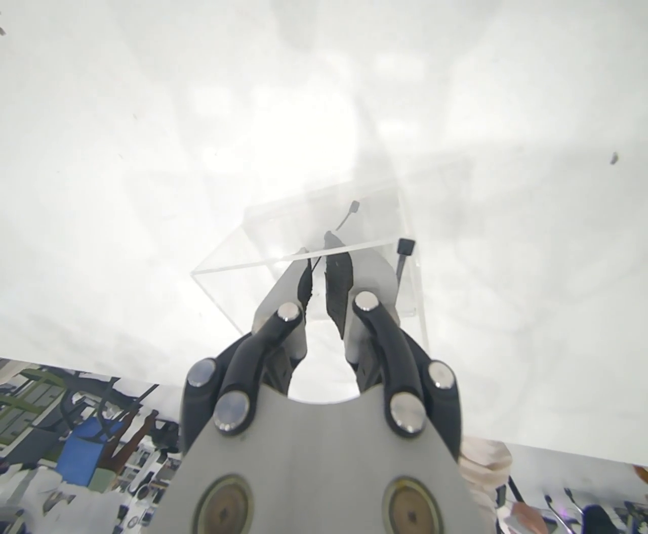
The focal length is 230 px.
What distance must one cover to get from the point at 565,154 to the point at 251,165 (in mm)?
126

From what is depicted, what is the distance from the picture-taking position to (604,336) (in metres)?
0.13

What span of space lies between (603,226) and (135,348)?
1.377ft

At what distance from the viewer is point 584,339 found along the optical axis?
131mm

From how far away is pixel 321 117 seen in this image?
0.09m

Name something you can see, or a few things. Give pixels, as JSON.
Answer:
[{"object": "zip tie", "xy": [406, 247]}]

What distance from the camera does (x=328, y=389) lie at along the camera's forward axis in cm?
23.7

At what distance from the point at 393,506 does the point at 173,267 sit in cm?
18.3

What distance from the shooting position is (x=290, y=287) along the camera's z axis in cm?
9.8

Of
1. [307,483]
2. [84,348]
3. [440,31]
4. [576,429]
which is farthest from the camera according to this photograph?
[84,348]

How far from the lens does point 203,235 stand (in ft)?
0.46

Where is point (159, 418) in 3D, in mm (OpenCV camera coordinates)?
(-2816, 2639, 3528)

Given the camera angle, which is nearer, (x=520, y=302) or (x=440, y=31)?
(x=440, y=31)

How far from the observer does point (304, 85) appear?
0.08 meters

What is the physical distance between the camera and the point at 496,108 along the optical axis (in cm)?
7.8

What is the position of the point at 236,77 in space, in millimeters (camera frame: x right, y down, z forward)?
(-39, -66, 86)

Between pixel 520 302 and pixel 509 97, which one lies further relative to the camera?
pixel 520 302

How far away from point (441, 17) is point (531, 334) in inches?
6.48
